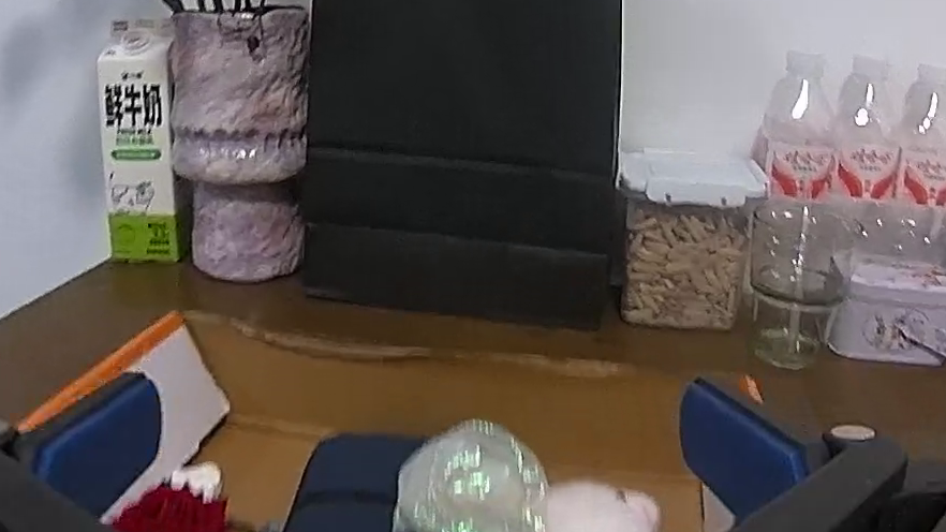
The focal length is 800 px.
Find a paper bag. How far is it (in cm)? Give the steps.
Pixel: (462, 105)
Edges: (311, 48), (619, 65)
Apparent size = sqrt((619 - 311)**2 + (65 - 48)**2) = 308 px
Actual size ~ 24.8 cm
Depth = focal length * actual size / apparent size = 800 * 24.8 / 308 = 64.4 cm
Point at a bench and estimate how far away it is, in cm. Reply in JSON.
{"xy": [905, 389], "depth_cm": 49.9}
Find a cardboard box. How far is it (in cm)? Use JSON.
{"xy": [476, 379], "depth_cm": 42.6}
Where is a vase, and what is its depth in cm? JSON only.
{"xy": [240, 148], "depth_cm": 67.2}
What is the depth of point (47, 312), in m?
0.628
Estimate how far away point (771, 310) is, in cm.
56.6
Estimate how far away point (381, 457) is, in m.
0.393
